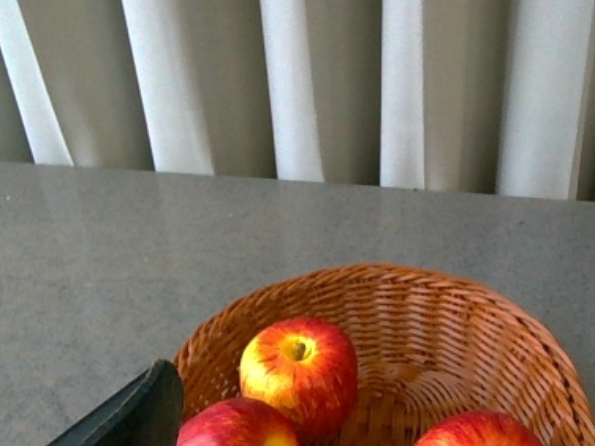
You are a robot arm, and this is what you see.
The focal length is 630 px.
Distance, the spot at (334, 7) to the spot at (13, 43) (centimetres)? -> 34.5 cm
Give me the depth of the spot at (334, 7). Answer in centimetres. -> 62.2 cm
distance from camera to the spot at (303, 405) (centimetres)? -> 33.4 cm
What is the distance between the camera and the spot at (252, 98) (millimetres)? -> 731 mm
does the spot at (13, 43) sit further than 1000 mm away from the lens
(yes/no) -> No
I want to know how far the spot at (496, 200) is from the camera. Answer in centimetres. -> 66.2 cm
